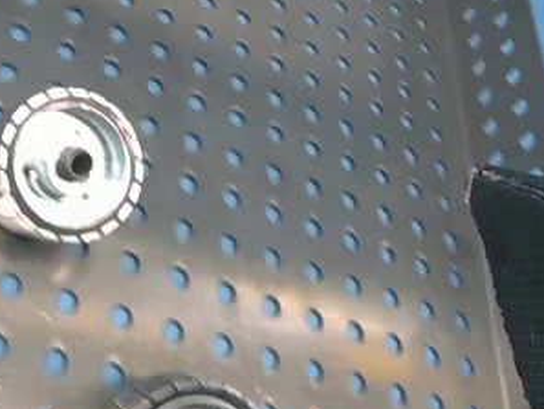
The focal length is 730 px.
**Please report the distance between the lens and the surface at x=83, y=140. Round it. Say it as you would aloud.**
Seven inches.

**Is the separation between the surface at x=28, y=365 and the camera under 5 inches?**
No.

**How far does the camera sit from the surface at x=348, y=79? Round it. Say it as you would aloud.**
Twelve inches.

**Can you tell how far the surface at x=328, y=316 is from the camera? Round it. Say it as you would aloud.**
Ten inches.

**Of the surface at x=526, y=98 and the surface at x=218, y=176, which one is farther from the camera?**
The surface at x=526, y=98.

